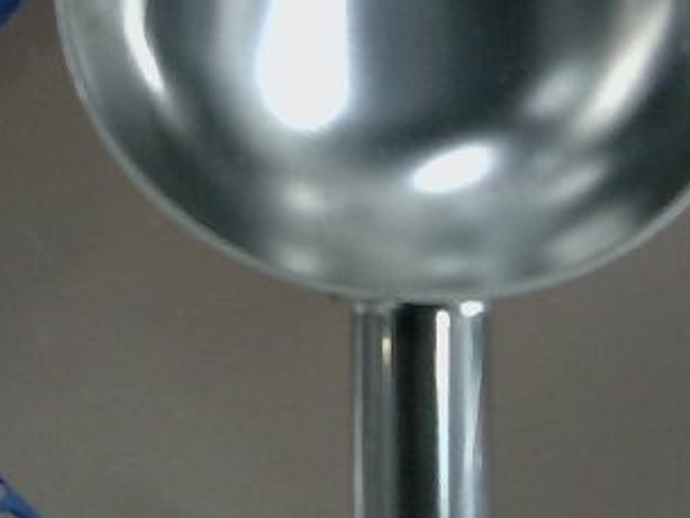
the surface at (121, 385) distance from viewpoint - 15.7 inches.
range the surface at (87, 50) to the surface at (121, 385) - 10.8 inches.
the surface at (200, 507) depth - 15.9 inches.
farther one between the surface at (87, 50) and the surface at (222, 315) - The surface at (222, 315).
